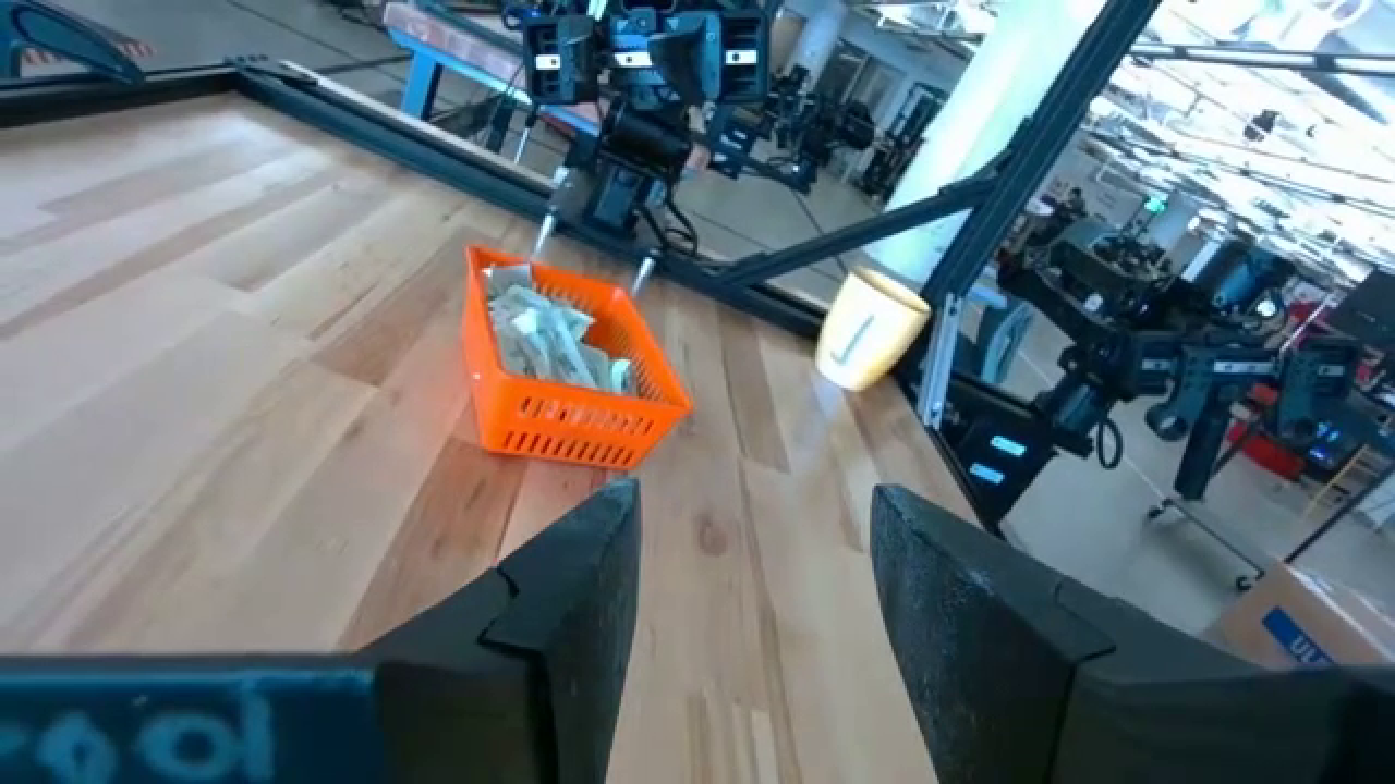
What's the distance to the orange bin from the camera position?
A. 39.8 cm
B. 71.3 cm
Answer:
A. 39.8 cm
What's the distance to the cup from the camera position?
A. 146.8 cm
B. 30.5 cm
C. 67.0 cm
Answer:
C. 67.0 cm
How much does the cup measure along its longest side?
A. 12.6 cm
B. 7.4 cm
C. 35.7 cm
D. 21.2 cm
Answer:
A. 12.6 cm
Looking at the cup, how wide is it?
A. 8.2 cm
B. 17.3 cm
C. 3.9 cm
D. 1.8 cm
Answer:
A. 8.2 cm
